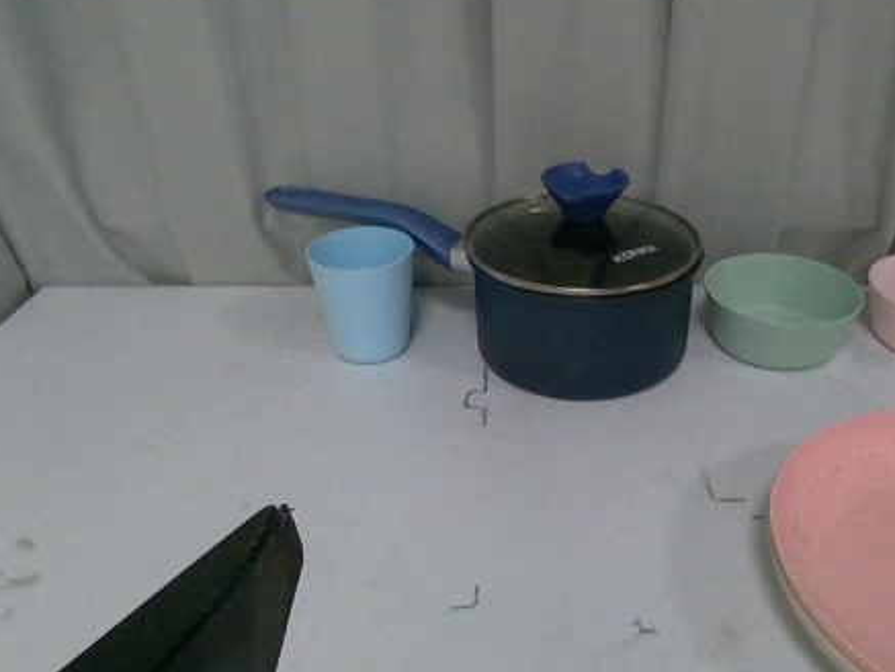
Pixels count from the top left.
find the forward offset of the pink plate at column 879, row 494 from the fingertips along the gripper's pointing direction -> approx. 28.7 cm
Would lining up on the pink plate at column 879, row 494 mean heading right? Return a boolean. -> true
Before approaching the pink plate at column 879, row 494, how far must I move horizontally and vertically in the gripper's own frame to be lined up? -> 18.8 cm to the right; 24.3 cm down
